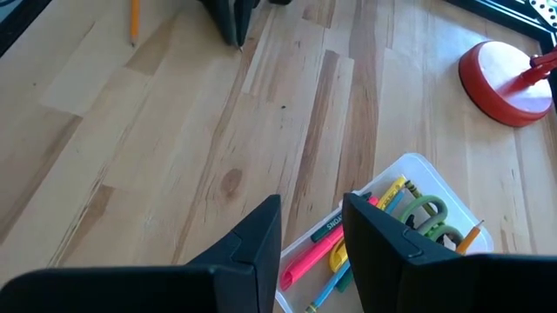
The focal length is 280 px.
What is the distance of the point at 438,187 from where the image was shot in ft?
1.013

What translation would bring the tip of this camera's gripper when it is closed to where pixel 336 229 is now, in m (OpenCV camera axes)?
(0.042, 0.053, 0.171)

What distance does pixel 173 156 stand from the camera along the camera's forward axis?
0.910 feet

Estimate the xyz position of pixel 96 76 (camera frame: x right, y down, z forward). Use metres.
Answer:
(-0.194, -0.083, 0.288)

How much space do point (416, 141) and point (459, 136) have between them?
75 millimetres

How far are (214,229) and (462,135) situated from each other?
354mm

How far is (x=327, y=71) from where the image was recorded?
37.0 centimetres

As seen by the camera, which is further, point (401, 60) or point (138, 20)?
point (401, 60)

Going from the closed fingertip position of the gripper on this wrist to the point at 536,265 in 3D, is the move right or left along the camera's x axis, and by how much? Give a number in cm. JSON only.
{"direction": "right", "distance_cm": 2.0}

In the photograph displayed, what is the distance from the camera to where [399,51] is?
16.68 inches

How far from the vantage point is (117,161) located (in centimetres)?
26.3

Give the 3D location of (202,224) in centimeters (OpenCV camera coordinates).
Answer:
(-7.6, 6.3, 26.1)

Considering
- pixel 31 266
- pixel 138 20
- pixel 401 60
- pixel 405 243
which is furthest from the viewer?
pixel 401 60

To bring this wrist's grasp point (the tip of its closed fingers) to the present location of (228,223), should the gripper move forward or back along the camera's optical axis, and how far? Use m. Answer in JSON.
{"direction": "forward", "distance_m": 0.158}

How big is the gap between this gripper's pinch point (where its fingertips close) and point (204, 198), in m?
0.184

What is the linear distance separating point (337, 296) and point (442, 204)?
0.495 ft

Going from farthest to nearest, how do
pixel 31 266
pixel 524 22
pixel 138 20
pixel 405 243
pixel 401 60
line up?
pixel 524 22, pixel 401 60, pixel 138 20, pixel 31 266, pixel 405 243

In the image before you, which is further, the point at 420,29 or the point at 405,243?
the point at 420,29

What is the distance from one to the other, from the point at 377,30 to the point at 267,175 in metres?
0.298

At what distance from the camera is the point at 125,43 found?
0.310 m

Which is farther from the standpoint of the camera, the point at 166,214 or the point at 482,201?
the point at 482,201

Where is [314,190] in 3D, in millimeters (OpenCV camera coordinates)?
(33, 36, 302)

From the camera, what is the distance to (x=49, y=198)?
237mm

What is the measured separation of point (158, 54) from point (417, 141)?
33.3 centimetres

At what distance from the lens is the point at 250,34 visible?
14.25 inches

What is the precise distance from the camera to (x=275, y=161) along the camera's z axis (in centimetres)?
30.4

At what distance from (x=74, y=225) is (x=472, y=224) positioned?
38.2cm
